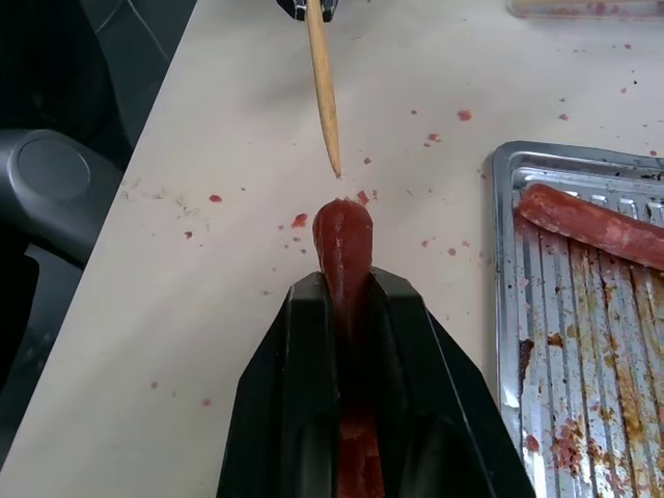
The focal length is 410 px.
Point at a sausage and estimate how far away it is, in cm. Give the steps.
Location: (630, 239)
Edge pixels: (588, 243), (601, 207)
Apparent size = sqrt((601 - 588)^2 + (243 - 207)^2) = 38 px
True size: about 1.6 cm
Depth = focal length * true size / apparent size = 410 * 1.6 / 38 = 17.3 cm
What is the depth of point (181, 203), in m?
0.199
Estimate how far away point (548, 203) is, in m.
0.176
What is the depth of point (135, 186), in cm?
20.3
